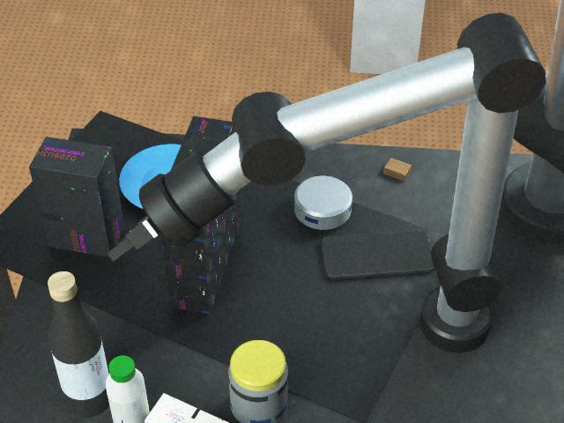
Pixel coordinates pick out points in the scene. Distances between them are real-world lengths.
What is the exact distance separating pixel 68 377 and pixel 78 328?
0.08 meters

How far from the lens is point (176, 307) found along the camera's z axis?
1406 millimetres

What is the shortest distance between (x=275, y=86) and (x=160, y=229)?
1892mm

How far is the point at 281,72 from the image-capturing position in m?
3.02

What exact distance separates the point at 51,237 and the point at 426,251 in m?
0.53

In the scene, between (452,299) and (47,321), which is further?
(47,321)

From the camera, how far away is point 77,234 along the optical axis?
1449 mm

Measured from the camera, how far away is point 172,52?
3.08 metres

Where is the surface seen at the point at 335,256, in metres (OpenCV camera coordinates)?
(0.076, 0.064, 1.462)

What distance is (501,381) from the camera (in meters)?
1.33

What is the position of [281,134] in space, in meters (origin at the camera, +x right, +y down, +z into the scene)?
(0.000, -0.081, 1.086)

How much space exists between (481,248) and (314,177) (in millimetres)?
367

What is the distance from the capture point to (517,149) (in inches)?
110.01

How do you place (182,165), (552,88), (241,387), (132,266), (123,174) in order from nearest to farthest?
1. (182,165)
2. (241,387)
3. (552,88)
4. (132,266)
5. (123,174)

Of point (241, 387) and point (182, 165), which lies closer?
point (182, 165)

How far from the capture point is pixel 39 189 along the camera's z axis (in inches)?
54.98

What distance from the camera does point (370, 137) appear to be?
2824mm
